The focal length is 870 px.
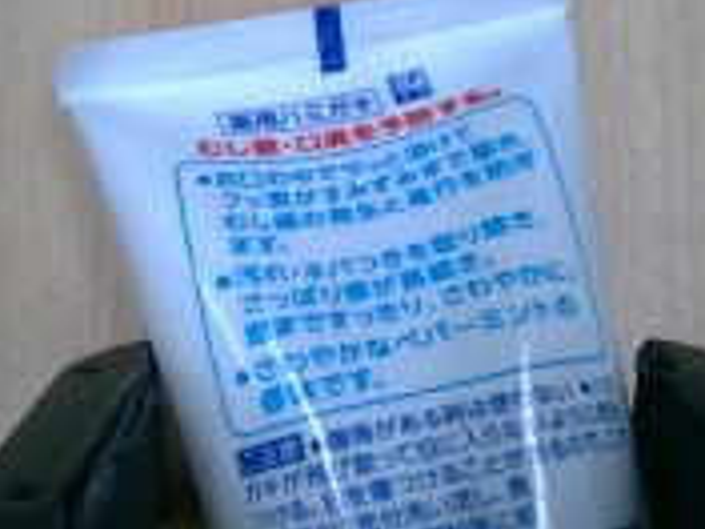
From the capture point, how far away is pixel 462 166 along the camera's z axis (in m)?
0.096

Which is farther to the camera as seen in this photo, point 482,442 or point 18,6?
point 18,6

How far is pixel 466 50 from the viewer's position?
3.99 inches

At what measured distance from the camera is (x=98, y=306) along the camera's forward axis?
107mm

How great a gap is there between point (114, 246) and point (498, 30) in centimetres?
5.3

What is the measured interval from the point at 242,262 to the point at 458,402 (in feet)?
0.088

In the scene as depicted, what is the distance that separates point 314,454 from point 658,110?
66 millimetres

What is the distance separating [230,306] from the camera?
91mm

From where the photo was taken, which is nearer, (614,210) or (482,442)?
(482,442)

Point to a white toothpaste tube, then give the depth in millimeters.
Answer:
(378, 342), 88 millimeters

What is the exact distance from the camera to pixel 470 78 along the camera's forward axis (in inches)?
3.93

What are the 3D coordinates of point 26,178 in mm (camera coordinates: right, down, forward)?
(-41, -11, 108)

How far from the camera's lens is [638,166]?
11.6cm

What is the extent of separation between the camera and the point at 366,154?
96 millimetres

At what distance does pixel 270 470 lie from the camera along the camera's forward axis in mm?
86

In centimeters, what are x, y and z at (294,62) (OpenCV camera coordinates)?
(-0.7, -2.3, 10.0)
